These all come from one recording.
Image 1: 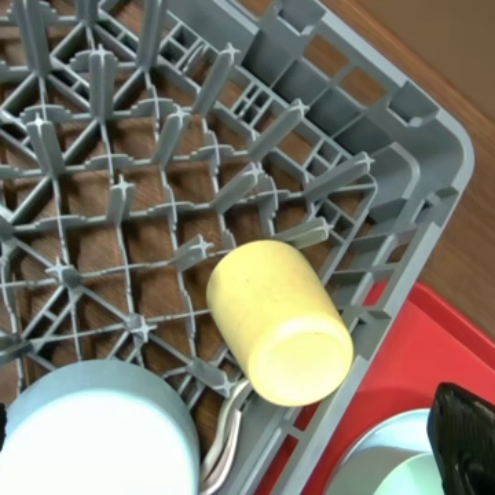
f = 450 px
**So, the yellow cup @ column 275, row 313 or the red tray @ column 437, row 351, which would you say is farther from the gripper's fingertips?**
red tray

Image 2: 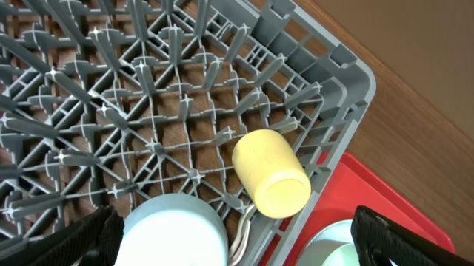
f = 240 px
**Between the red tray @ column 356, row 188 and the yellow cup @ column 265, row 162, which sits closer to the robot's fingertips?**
yellow cup

